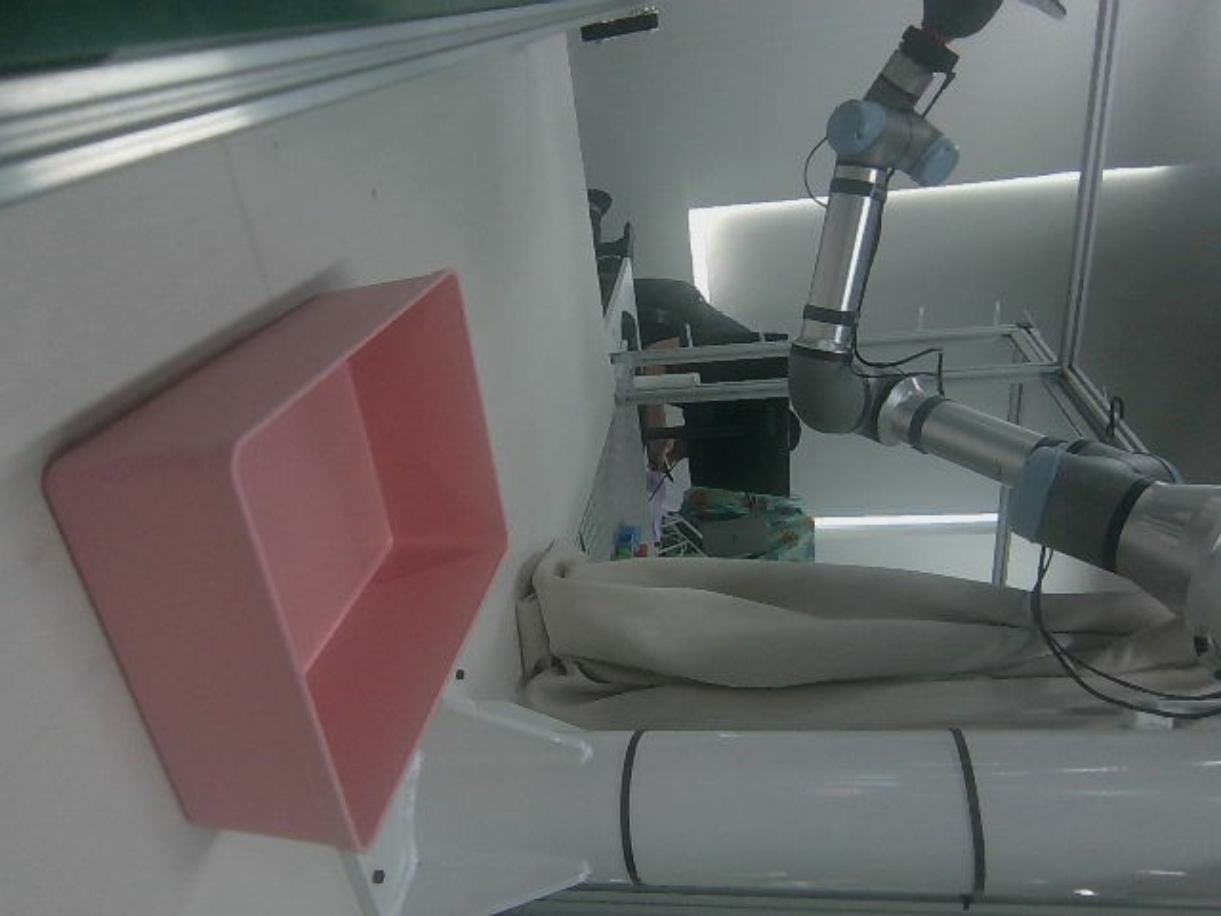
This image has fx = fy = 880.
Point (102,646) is 0.000 metres above the work surface.
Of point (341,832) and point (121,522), point (341,832) is higher.
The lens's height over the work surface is 0.316 metres.
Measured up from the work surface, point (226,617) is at 0.073 metres.
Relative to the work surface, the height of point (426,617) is 0.066 metres.
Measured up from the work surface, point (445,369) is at 0.079 metres.
